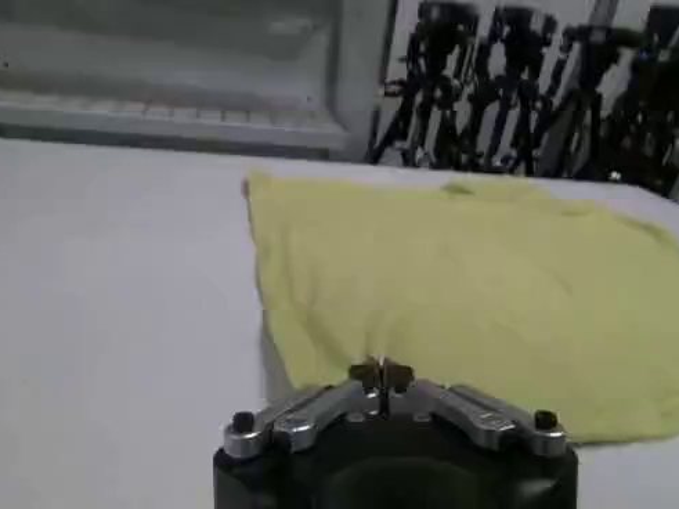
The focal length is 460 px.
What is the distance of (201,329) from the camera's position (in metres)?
0.295

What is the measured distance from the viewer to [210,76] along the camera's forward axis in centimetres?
131.9

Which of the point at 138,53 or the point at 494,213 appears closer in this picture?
the point at 494,213

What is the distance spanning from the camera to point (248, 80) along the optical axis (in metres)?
1.344

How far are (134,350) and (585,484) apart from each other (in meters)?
0.257

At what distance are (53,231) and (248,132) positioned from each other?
712 millimetres

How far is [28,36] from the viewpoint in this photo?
46.49 inches

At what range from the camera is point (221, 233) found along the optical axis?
1.386ft

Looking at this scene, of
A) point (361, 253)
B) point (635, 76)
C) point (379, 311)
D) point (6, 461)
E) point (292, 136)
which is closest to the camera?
point (6, 461)

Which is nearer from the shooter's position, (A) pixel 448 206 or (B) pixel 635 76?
(A) pixel 448 206

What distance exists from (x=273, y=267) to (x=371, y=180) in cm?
28.9

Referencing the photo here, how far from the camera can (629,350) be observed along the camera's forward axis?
1.101ft

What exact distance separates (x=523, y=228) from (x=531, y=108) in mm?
1071

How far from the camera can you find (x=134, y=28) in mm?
1221

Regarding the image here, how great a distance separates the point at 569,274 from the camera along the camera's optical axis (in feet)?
1.449

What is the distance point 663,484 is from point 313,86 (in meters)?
1.339

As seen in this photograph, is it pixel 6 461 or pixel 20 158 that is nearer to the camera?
pixel 6 461

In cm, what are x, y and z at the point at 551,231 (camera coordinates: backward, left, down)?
(-53.7, -25.3, -2.7)

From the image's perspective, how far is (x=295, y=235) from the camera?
429 mm

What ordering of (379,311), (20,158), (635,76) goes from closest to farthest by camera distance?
1. (379,311)
2. (20,158)
3. (635,76)

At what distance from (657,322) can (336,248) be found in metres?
0.286

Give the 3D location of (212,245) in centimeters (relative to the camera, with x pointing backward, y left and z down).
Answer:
(-39.8, 11.0, -0.8)

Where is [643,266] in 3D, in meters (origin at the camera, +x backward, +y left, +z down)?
(-0.483, -0.331, 0.013)
